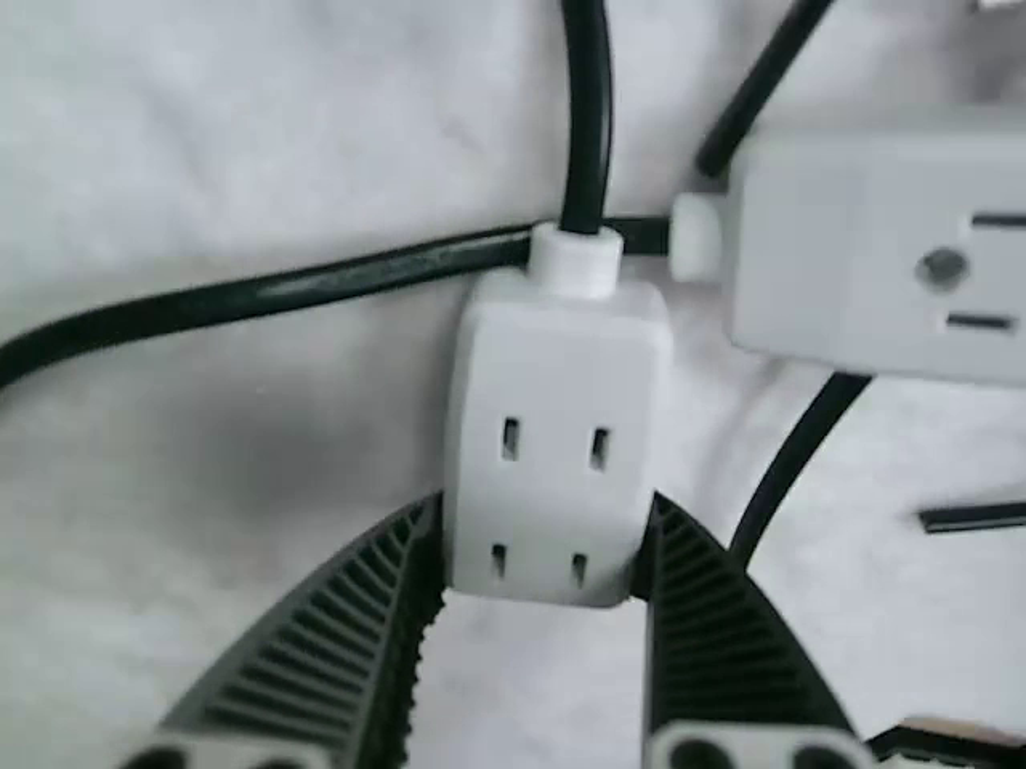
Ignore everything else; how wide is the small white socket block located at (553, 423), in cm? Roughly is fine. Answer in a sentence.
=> The estimated width of the small white socket block located at (553, 423) is 3 centimeters.
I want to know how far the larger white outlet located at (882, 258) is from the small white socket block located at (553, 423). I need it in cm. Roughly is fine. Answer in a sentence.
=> The real-world distance between the larger white outlet located at (882, 258) and the small white socket block located at (553, 423) is approximately 5 centimeters.
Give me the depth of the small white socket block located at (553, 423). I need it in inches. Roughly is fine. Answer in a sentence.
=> The estimated depth of the small white socket block located at (553, 423) from the camera is 4 inches.
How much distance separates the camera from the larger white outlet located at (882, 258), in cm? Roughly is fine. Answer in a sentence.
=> The larger white outlet located at (882, 258) lies at roughly 9 centimeters from the camera.
